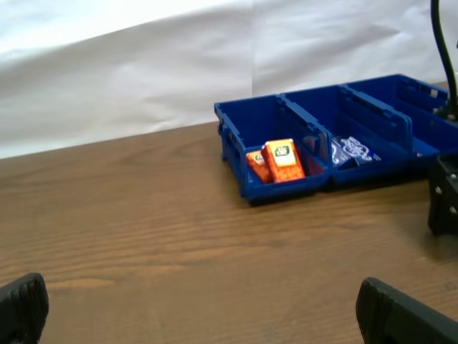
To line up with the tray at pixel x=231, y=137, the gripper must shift right.
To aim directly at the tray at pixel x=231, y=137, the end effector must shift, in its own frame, down.
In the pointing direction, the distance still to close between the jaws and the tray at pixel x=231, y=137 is 0.315 m.
